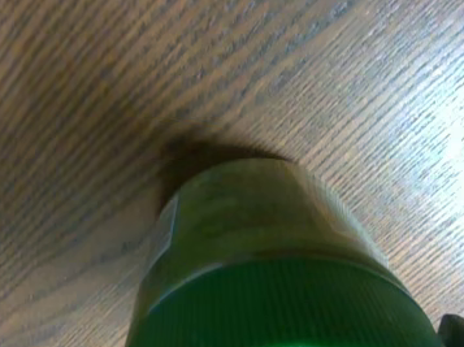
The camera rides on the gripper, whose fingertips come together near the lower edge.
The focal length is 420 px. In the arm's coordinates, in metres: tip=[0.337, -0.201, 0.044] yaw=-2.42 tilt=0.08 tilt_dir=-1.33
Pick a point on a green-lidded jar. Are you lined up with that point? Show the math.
Green-lidded jar: at (281, 329)
Spot straight below the gripper: (213, 231)
Offset right in the image ≈ 0.008 m
Offset up in the image ≈ 0.025 m, after correcting for the viewing angle (in raw pixels, the point is below the landing spot)
Image right, in the arm's axes = (cos(yaw), sin(yaw)) = (cos(-2.42), sin(-2.42)) = (-0.751, -0.661)
Image up, in the arm's axes = (-sin(yaw), cos(yaw)) = (0.661, -0.751)
Move = offset right * image right + offset up * image up = 0.008 * (-0.751, -0.661) + 0.025 * (0.661, -0.751) = (0.011, -0.024) m
New position = tip + move = (0.337, -0.201) + (0.011, -0.024) = (0.348, -0.225) m
Distance to move = sqrt(0.011^2 + (-0.024)^2) = 0.026 m
Lined up (within 0.02 m)? 0.026 >= 0.02, so no
